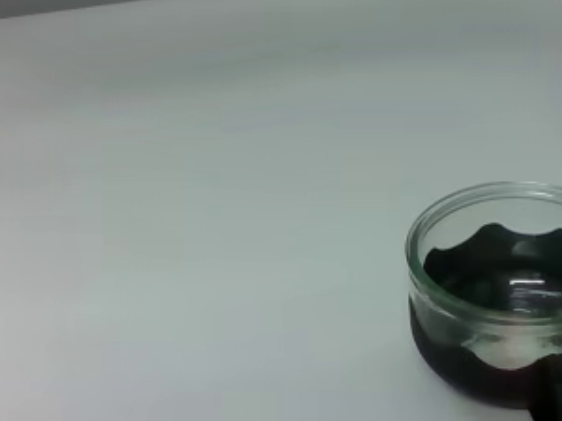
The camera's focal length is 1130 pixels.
Along the viewing direction, how far away is pixel x=461, y=356? Round it. 14 inches
Along the viewing direction, how far away is pixel x=221, y=253? Round it. 18 inches
Along the viewing direction, how far away is pixel x=413, y=216? Round it. 18 inches
Along the viewing direction, how far away is pixel x=220, y=47? Round it. 24 inches
Along the viewing direction, how far away is pixel x=549, y=40? Round it. 23 inches
